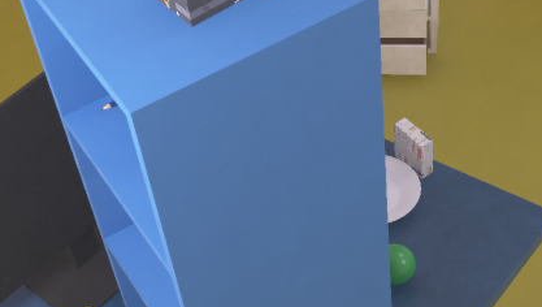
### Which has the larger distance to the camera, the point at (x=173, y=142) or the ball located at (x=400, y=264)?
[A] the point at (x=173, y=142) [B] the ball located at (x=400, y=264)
[B]

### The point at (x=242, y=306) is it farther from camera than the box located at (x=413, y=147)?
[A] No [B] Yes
[A]

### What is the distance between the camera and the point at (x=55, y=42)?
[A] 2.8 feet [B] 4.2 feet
[B]

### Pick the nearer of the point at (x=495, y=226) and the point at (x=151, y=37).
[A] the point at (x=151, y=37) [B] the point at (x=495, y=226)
[A]

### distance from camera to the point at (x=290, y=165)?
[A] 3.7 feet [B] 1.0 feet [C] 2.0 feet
[A]

